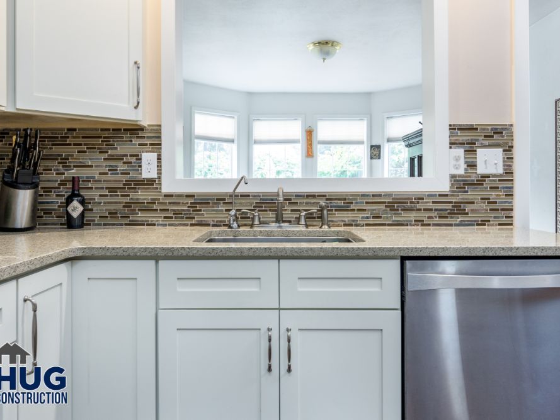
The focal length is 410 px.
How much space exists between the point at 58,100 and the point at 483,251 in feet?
5.33

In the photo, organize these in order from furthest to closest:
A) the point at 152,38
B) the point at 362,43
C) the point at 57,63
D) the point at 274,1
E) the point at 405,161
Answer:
the point at 405,161, the point at 362,43, the point at 274,1, the point at 152,38, the point at 57,63

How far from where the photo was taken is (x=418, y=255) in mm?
1269

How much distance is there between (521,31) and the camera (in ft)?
6.02

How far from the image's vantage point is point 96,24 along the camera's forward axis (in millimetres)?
1660

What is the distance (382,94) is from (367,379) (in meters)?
6.28

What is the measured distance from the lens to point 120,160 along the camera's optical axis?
1920 millimetres

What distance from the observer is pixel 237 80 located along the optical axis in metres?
6.16

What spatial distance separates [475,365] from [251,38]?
407 cm

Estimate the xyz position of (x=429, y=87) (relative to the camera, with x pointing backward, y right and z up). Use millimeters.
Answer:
(-1921, 707, 581)

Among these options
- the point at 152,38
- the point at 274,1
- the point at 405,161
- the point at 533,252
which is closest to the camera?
the point at 533,252

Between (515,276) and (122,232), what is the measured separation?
148 cm

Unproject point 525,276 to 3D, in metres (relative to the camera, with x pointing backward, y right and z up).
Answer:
(-1.24, 0.75, -0.20)

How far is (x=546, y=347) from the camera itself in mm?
1247

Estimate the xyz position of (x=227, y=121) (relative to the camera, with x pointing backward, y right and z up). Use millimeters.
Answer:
(-6695, -860, 1447)

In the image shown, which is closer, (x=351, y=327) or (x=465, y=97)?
(x=351, y=327)

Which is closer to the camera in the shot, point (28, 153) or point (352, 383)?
point (352, 383)

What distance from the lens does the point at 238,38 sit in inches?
175

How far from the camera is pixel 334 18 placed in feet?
12.9

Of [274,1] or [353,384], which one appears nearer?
[353,384]

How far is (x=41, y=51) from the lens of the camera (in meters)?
1.57

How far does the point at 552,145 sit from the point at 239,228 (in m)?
3.22

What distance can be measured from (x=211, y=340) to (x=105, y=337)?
34 cm
